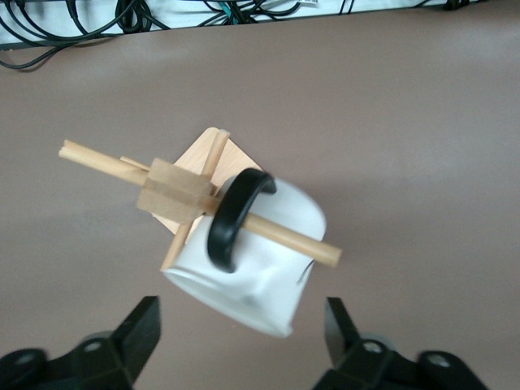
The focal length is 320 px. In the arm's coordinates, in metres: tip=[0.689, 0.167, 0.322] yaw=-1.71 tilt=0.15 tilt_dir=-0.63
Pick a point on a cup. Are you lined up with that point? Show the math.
Cup: pixel (260, 275)
Going straight down, the gripper lands at: (242, 303)
Gap right in the image ≈ 0.011 m
Gap up in the image ≈ 0.016 m
Image right, in the arm's axes = (cos(yaw), sin(yaw)) = (cos(-1.71), sin(-1.71)) = (-0.139, -0.990)
Image up, in the arm's axes = (-sin(yaw), cos(yaw)) = (0.990, -0.139)
Move = gap right × image right + gap up × image up = 0.011 × (-0.139, -0.990) + 0.016 × (0.990, -0.139) = (0.014, -0.013) m
Goal = tip + move = (0.689, 0.167) + (0.014, -0.013) = (0.703, 0.154) m
Distance to move = √(0.014² + (-0.013)²) = 0.019 m
Lined up (within 0.02 m)? 0.019 < 0.02, so yes
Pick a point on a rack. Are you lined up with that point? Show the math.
Rack: pixel (175, 196)
Going straight down, the gripper lands at: (242, 303)
Gap right in the image ≈ -0.031 m
Gap up in the image ≈ 0.063 m
Image right, in the arm's axes = (cos(yaw), sin(yaw)) = (cos(-1.71), sin(-1.71)) = (-0.139, -0.990)
Image up, in the arm's axes = (-sin(yaw), cos(yaw)) = (0.990, -0.139)
Move = gap right × image right + gap up × image up = -0.031 × (-0.139, -0.990) + 0.063 × (0.990, -0.139) = (0.067, 0.022) m
Goal = tip + move = (0.689, 0.167) + (0.067, 0.022) = (0.756, 0.189) m
Distance to move = √(0.067² + 0.022²) = 0.071 m
Lined up (within 0.02 m)? 0.071 ≥ 0.02, so no
